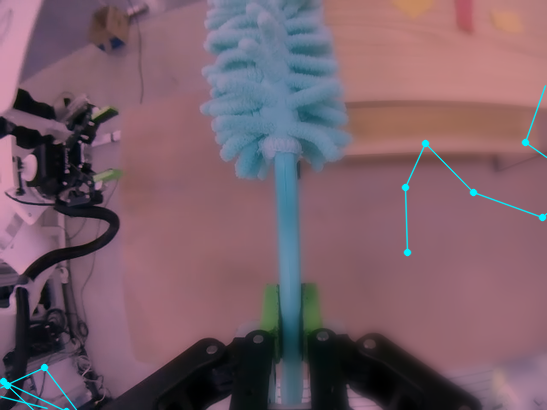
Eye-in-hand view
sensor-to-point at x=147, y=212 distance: 621 mm
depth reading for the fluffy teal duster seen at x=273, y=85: 122 mm
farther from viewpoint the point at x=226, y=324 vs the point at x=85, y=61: The point at x=85, y=61
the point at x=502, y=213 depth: 475 mm
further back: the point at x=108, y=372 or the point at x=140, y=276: The point at x=108, y=372
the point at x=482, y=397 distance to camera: 577 mm
